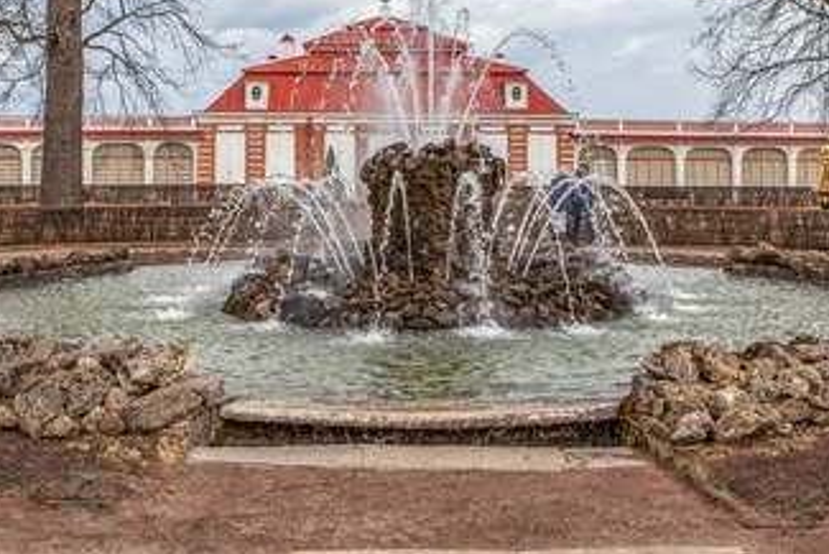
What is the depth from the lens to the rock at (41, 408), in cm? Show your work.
Edges: (16, 419), (63, 396)
Physical size parallel to the image plane ≈ 26.1 cm
Apparent size = √((63 - 16)² + (419 - 396)²) = 52 px
Focal length ≈ 1000 px
Depth = focal length · physical size / apparent size = 1000 · 26.1 / 52 = 501.9 cm
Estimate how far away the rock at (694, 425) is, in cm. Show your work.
Edges: (673, 428), (713, 428)
Physical size parallel to the image plane ≈ 19.3 cm
Apparent size = 713 - 673 = 40 px
Depth = focal length · physical size / apparent size = 1000 · 19.3 / 40 = 482.5 cm
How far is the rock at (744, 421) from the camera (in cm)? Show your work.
Edges: (713, 429), (782, 415)
Physical size parallel to the image plane ≈ 33.8 cm
Apparent size = √((782 - 713)² + (429 - 415)²) = 70 px
Depth = focal length · physical size / apparent size = 1000 · 33.8 / 70 = 482.9 cm
